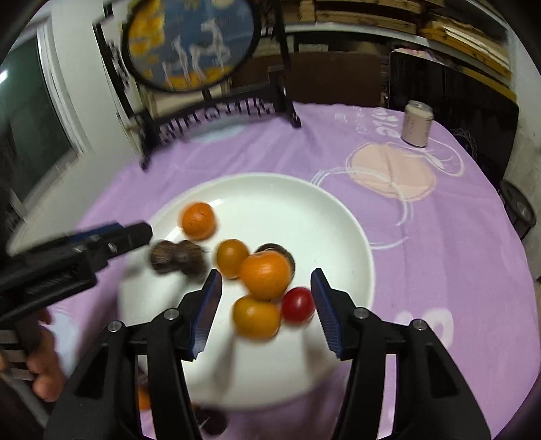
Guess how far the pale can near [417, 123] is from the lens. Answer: 301 mm.
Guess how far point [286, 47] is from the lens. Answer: 345 mm.
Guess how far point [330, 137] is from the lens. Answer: 382 mm.
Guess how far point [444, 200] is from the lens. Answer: 228 mm.
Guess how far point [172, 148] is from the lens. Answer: 449 mm.
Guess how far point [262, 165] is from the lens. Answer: 340 mm.
